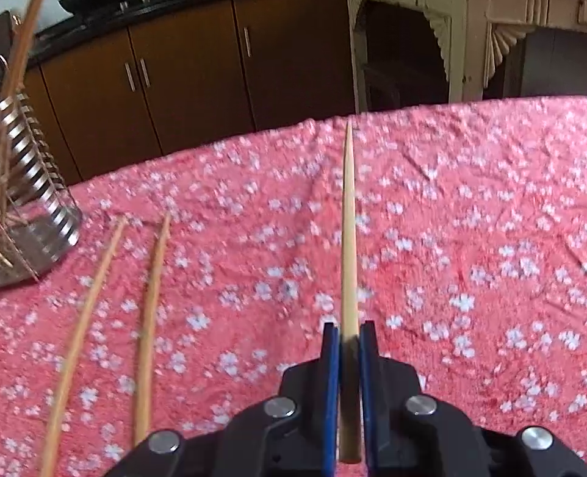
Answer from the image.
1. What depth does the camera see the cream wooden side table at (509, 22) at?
19.8 in.
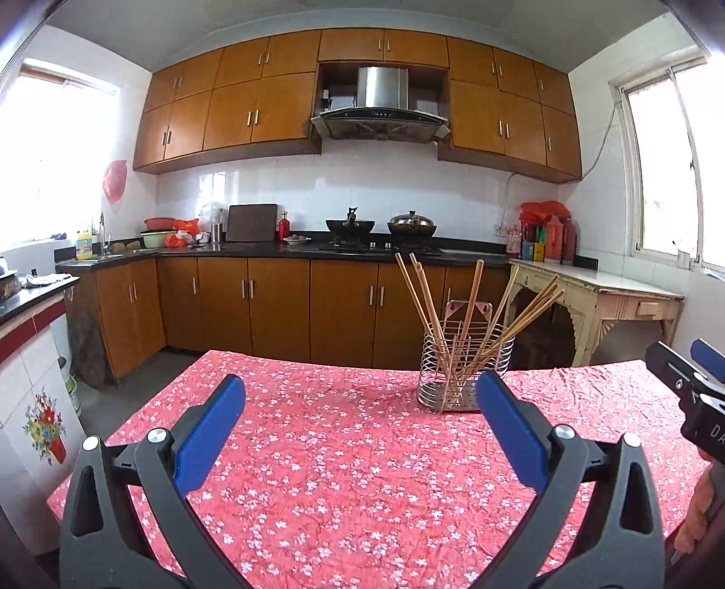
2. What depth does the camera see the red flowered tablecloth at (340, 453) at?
12.2 in.
